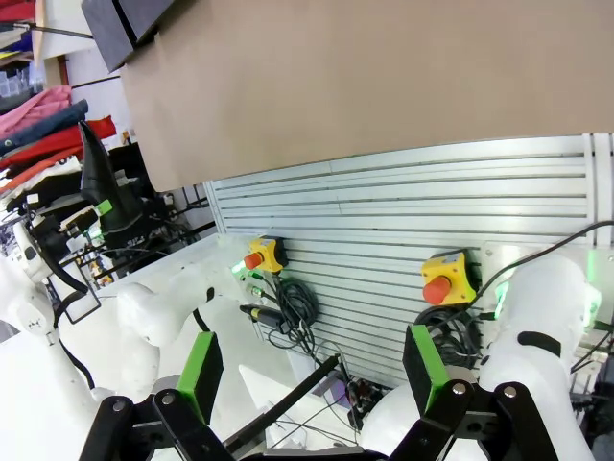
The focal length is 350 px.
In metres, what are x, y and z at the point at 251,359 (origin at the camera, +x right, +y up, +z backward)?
(-0.197, -0.435, -1.189)

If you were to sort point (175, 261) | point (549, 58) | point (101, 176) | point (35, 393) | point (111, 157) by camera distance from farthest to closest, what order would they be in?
point (111, 157) → point (175, 261) → point (35, 393) → point (101, 176) → point (549, 58)

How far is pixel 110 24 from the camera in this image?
64.2 cm

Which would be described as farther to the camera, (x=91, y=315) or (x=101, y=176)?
(x=91, y=315)

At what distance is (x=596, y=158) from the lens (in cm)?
34.8

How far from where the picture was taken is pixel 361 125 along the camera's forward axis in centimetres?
44.7

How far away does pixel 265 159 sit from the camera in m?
0.603

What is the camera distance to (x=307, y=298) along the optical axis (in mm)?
901

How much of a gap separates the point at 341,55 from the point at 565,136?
0.331m

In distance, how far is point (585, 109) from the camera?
0.250 m

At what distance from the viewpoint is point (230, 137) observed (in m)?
0.643

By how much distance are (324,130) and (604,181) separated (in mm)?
421

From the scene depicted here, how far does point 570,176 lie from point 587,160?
1.44 inches

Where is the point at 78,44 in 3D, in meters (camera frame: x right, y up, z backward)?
(-2.672, 2.264, -2.971)

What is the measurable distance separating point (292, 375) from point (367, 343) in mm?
400

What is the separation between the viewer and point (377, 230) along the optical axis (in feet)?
2.215

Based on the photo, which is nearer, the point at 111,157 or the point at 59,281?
the point at 59,281

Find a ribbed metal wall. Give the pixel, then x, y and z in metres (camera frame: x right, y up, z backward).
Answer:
[403, 206], at (0.175, 0.057, -0.611)
